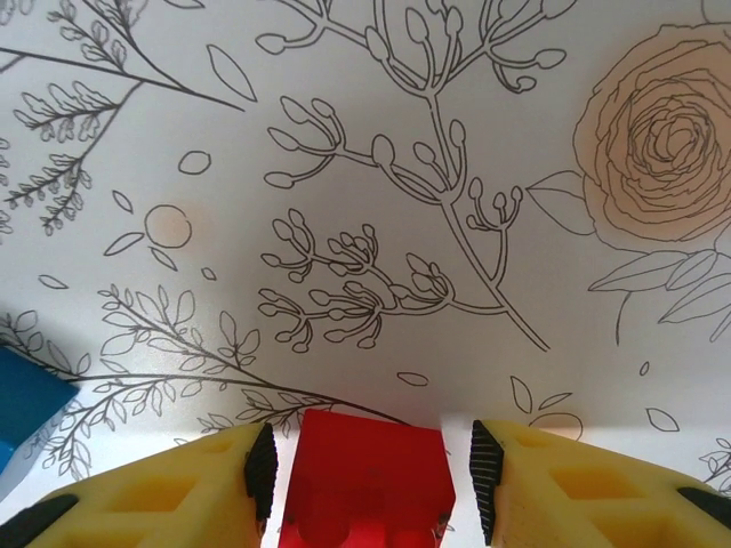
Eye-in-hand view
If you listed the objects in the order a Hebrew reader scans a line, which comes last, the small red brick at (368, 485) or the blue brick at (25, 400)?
the blue brick
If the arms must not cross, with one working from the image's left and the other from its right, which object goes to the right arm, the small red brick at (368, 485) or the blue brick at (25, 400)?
the small red brick
